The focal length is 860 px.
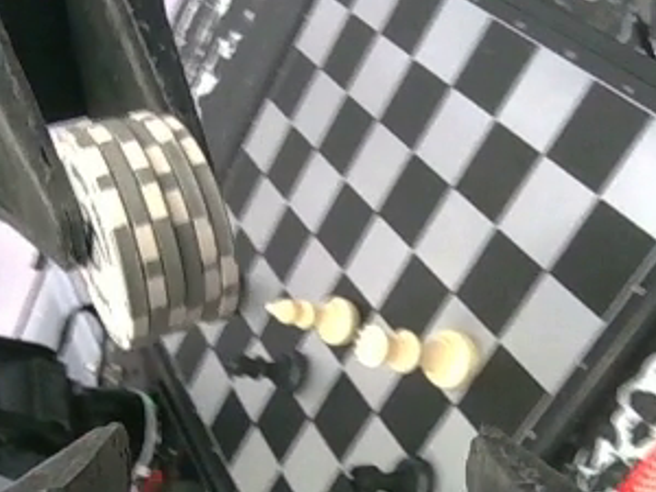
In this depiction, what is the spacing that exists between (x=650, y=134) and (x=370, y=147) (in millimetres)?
161

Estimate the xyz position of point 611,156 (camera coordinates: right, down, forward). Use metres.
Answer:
(0.109, -0.034, 0.339)

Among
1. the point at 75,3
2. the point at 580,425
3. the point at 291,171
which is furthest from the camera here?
the point at 291,171

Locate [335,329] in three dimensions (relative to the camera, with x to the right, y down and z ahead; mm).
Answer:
(4, 42, 431)

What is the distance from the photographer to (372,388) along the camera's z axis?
414mm

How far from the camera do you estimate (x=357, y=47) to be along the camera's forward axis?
0.484m

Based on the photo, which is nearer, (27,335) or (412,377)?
(412,377)

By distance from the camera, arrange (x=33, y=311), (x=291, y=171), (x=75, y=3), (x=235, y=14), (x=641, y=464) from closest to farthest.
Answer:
(x=75, y=3) → (x=641, y=464) → (x=291, y=171) → (x=235, y=14) → (x=33, y=311)

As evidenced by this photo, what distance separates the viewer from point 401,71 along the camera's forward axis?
1.478 feet

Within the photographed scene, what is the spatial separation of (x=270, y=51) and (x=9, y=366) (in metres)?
0.270

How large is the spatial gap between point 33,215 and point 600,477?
256 mm

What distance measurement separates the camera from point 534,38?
0.385 m

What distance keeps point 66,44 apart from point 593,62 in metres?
0.224

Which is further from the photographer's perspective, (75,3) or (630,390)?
(630,390)

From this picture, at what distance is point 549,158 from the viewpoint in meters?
0.362

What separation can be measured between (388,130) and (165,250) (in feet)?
1.047

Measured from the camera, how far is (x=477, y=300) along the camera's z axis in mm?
375

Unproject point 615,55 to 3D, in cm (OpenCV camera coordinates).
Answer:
(11.3, -7.4, 34.8)

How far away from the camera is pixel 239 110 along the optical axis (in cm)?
61.4

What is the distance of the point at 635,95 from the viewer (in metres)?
0.338

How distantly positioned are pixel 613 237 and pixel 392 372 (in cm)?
12.5

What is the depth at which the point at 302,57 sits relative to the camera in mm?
525
